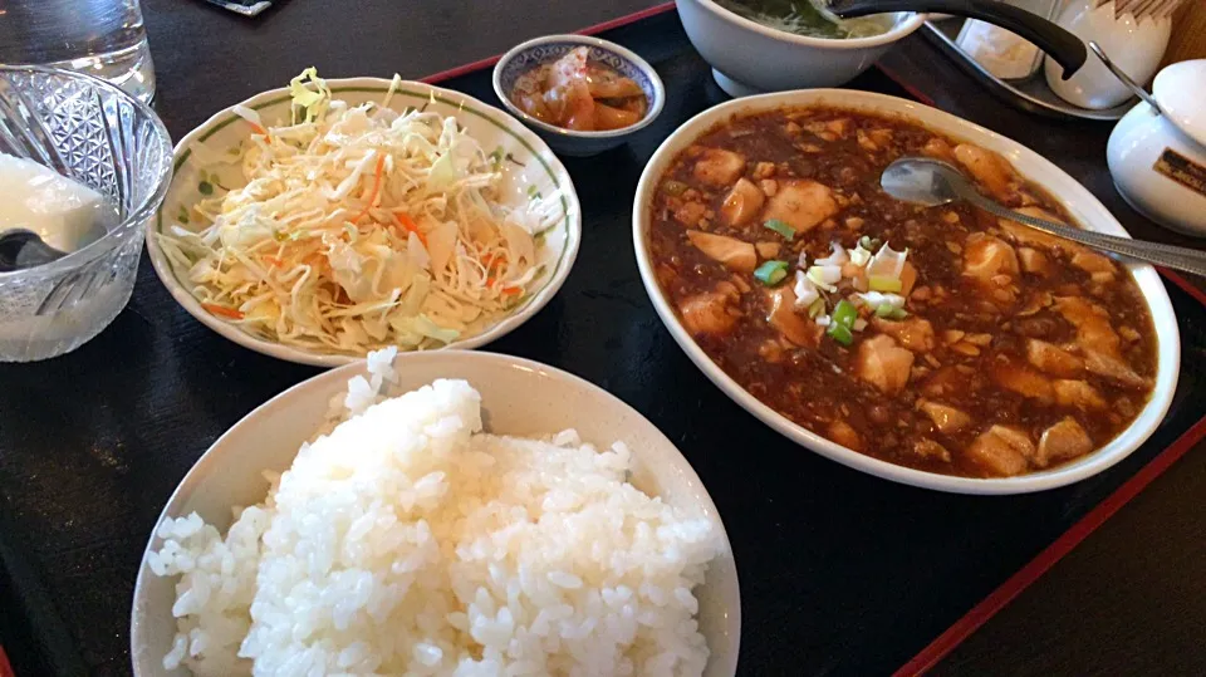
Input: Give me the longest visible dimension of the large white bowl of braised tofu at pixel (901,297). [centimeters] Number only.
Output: 21.5
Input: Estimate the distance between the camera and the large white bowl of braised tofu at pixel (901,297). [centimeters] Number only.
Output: 39.1
